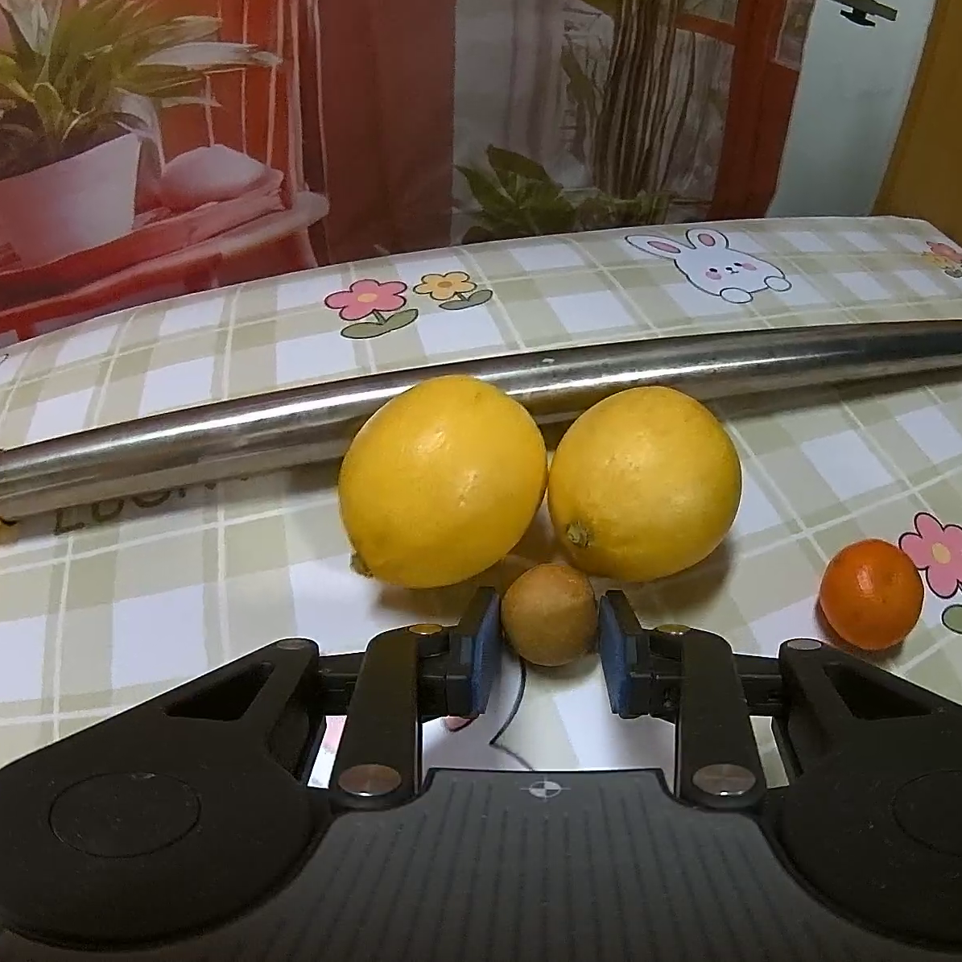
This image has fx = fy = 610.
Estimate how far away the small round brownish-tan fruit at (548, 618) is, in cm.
16.3
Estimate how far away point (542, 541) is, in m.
0.191
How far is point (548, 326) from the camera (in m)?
0.276
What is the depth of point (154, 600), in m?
0.161
